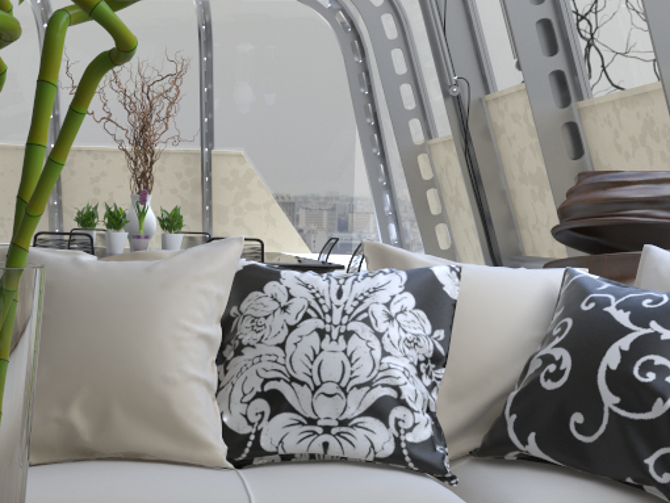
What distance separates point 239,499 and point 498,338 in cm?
82

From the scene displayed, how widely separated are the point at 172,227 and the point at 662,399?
633cm

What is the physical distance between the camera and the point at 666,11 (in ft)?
16.5

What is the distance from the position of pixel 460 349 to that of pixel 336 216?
888 cm

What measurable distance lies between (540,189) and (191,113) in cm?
486

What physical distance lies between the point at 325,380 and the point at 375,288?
27 cm

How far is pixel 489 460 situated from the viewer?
8.70ft

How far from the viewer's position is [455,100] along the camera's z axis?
8.04m

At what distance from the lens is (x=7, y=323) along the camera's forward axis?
41.9 inches

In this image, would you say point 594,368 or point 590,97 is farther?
point 590,97

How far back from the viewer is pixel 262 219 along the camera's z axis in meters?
11.6

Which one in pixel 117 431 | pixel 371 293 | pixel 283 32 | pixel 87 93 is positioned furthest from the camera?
pixel 283 32

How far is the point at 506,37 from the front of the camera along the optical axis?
24.5 feet

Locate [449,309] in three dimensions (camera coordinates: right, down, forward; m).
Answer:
(0.26, 0.13, 2.72)

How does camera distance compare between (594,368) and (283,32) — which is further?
(283,32)

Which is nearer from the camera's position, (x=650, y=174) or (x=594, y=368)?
(x=594, y=368)

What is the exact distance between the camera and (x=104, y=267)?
2.60 m

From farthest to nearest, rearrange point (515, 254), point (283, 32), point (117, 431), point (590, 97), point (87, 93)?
point (283, 32) → point (515, 254) → point (590, 97) → point (117, 431) → point (87, 93)

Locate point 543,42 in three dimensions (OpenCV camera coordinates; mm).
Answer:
(1170, -1179, 6619)

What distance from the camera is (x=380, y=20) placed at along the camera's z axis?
9.50 meters

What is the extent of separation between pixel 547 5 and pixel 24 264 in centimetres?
575

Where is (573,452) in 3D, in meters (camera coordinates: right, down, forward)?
(0.49, 0.41, 2.45)

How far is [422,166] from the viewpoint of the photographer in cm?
991
